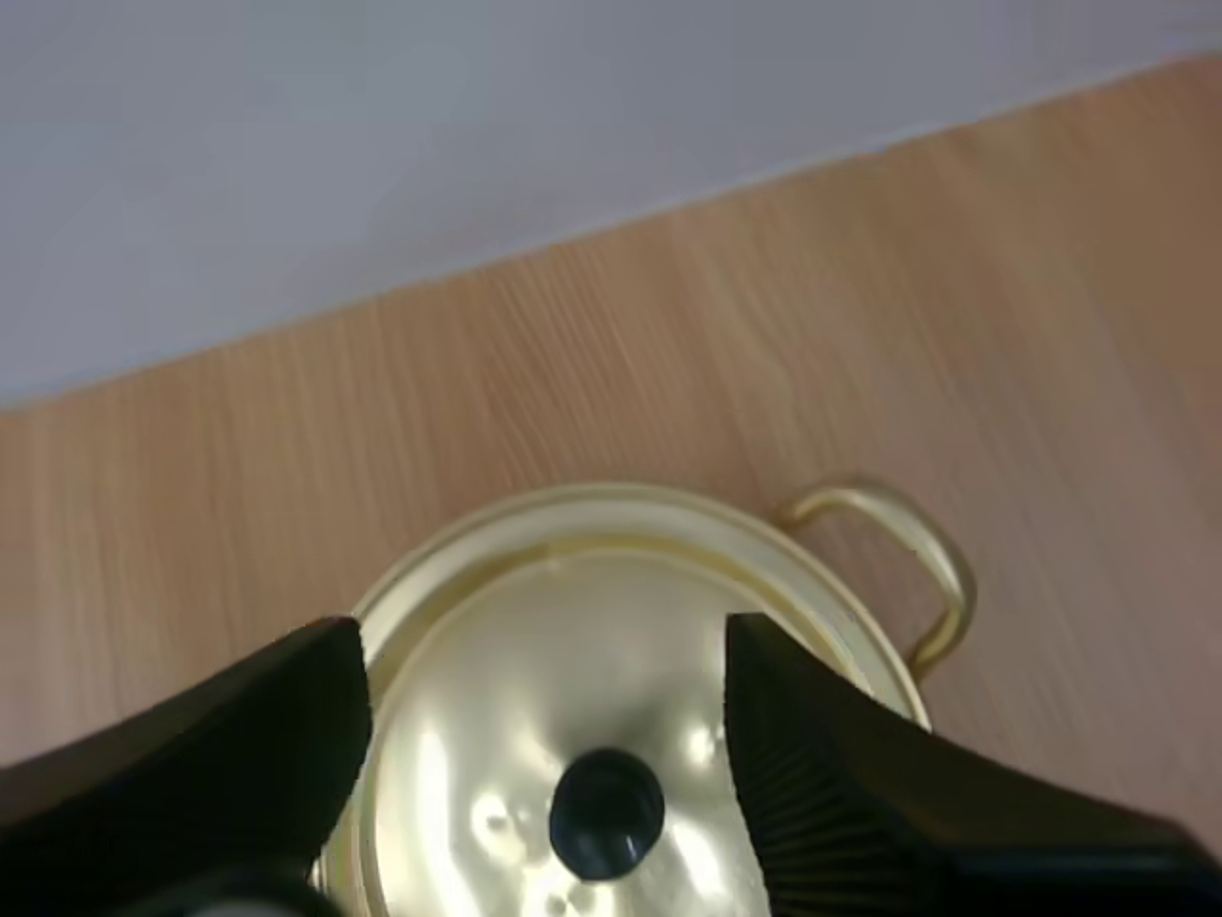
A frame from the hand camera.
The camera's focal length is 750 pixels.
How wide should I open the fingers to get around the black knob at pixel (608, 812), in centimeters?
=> 2.8 cm.
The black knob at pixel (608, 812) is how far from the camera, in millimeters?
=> 160 mm.
